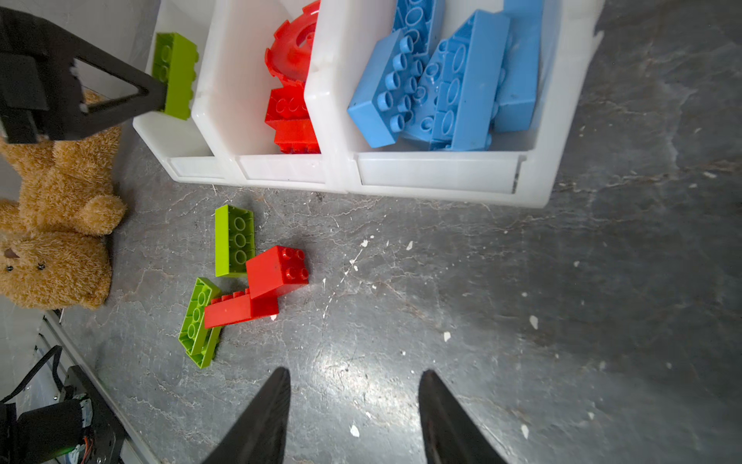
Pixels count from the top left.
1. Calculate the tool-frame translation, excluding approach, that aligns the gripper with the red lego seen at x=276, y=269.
left 6.7 centimetres and down 2.9 centimetres
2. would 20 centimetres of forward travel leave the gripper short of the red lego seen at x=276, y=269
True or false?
false
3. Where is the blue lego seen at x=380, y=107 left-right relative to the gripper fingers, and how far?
right 1.0 centimetres
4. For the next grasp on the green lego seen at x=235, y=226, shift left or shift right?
left
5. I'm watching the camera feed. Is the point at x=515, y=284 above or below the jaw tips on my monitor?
above
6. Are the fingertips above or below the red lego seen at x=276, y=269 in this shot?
below
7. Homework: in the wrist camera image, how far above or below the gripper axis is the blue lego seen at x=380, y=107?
up 8.1 centimetres
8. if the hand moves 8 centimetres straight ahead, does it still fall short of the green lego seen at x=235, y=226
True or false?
true
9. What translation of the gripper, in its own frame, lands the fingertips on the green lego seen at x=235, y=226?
left 12.7 centimetres, down 2.4 centimetres and forward 17.4 centimetres
